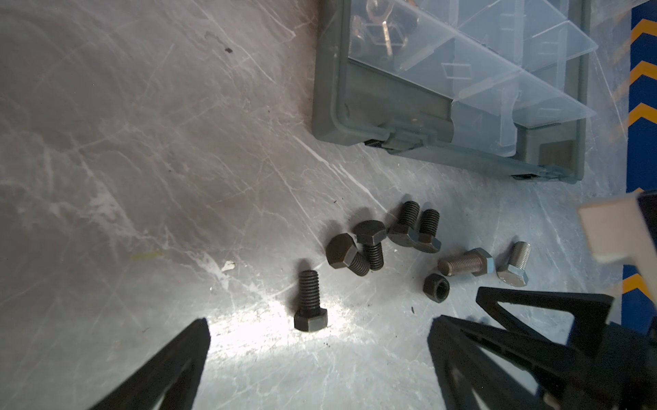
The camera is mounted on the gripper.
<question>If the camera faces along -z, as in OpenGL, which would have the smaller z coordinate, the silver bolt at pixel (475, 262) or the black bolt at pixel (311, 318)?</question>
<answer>the silver bolt</answer>
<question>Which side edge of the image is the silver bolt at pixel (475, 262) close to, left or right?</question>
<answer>right</answer>
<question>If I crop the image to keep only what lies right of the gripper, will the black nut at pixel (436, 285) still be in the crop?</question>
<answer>yes</answer>
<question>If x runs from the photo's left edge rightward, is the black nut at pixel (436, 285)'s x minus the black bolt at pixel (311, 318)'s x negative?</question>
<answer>no</answer>
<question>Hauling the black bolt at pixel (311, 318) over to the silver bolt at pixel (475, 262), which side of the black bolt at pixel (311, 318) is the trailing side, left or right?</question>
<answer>left</answer>
